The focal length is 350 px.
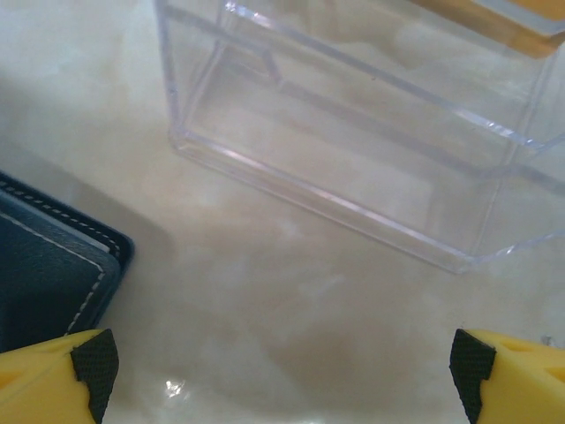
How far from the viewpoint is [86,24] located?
11.0 cm

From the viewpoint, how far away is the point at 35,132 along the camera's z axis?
107 millimetres

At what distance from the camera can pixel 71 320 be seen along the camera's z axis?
0.091 meters

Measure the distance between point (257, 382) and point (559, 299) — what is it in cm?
10.4

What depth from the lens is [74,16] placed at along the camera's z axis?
11.0 centimetres

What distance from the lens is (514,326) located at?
0.114m

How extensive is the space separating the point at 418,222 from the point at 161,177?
0.275ft

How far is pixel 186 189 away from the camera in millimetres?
109

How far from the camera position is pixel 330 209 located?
11.2 centimetres

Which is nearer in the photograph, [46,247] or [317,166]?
[46,247]

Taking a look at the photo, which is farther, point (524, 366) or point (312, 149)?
point (312, 149)

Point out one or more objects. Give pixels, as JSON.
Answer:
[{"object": "clear acrylic stand", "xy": [353, 132]}]

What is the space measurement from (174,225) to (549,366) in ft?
0.328

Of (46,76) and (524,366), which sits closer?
(524,366)

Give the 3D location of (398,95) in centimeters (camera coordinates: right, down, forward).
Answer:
(3.9, -4.0, 11.5)

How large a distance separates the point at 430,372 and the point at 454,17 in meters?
0.119

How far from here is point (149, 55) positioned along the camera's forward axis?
111mm

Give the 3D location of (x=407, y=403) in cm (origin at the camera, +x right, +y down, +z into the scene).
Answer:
(4.0, 6.0, 11.1)
